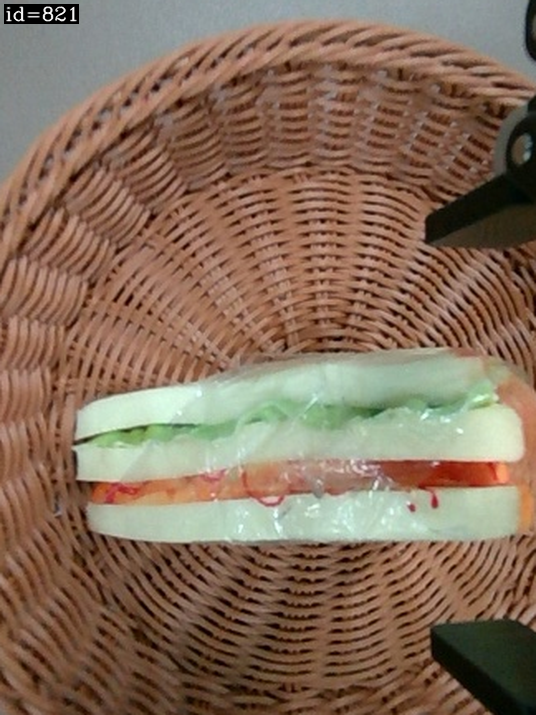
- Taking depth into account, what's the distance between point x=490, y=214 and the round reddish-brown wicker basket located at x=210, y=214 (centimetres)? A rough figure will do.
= 15
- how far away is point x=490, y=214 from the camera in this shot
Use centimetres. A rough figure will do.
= 13
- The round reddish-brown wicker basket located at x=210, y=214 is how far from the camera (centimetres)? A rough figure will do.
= 26
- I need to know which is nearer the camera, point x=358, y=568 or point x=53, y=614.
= point x=53, y=614
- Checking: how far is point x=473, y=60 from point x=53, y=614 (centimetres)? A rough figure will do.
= 25
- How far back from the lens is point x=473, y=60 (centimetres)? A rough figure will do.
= 23
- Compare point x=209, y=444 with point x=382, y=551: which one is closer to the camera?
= point x=209, y=444
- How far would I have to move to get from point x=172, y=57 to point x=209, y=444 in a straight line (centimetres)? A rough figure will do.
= 13
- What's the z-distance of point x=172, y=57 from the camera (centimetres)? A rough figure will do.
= 21
